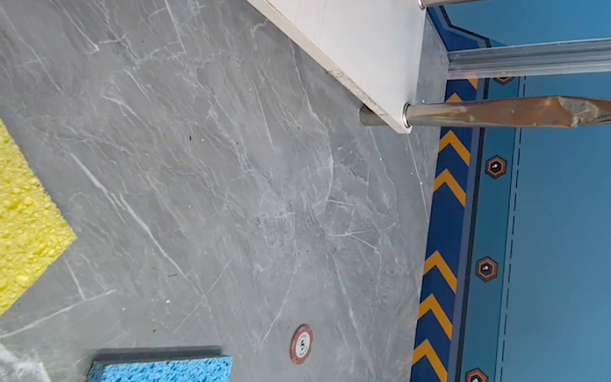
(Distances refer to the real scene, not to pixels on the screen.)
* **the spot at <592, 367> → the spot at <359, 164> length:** 53.1 cm
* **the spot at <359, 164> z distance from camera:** 62.0 cm
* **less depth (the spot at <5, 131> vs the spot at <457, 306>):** The spot at <5, 131>
